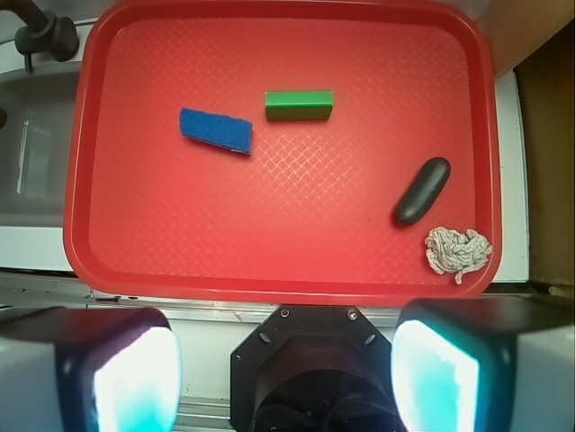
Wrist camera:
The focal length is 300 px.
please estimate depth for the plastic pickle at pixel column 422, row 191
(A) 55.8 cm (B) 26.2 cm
B
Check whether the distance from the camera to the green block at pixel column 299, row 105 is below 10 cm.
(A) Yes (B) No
B
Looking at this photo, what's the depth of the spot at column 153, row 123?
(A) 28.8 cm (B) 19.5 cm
A
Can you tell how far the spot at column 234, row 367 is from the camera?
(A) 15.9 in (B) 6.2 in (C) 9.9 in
C
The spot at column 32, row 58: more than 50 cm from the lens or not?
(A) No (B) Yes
A
